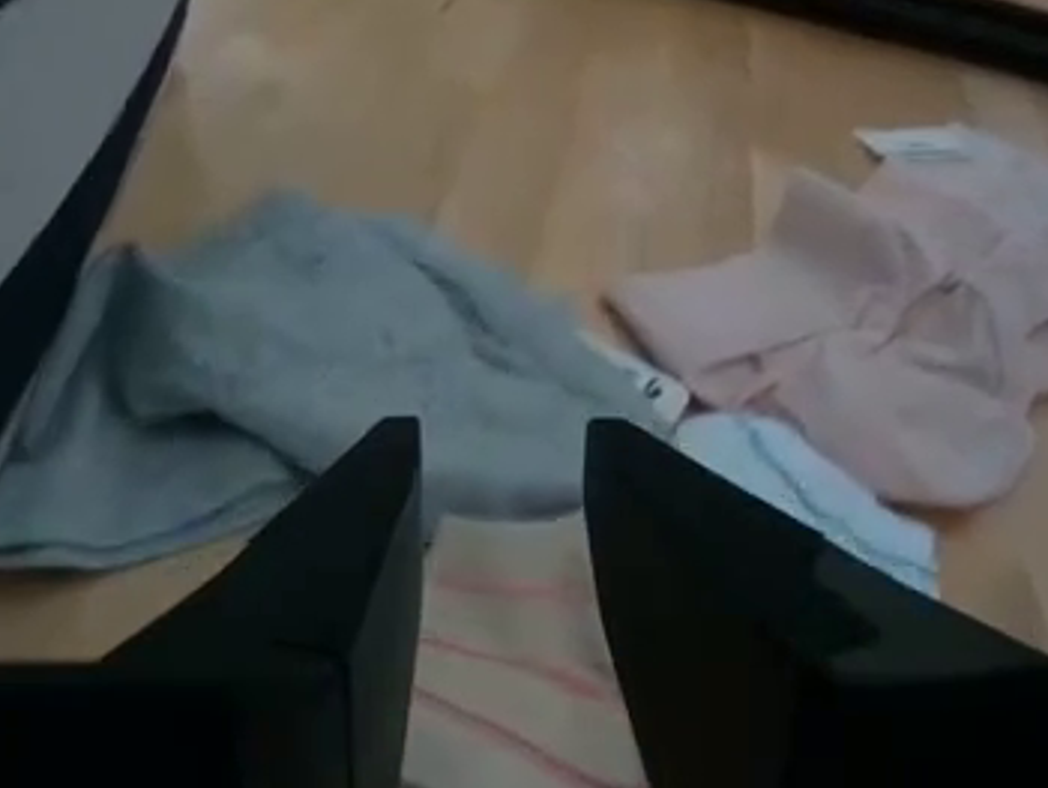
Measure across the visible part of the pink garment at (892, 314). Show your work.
Physical size ≈ 14.2 cm
Edge pixels: (803, 172), (1004, 491)
Apparent size = sqrt((1004 - 803)^2 + (491 - 172)^2) = 377 px
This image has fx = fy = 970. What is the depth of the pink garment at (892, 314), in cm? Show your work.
Distance = focal length * physical size / apparent size = 970 * 14.2 / 377 = 36.5 cm
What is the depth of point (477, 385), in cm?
28.8
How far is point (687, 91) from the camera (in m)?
0.50
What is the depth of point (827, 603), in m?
0.07
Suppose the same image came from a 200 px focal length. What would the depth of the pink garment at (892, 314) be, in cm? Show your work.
Distance = focal length * physical size / apparent size = 200 * 14.2 / 377 = 7.5 cm
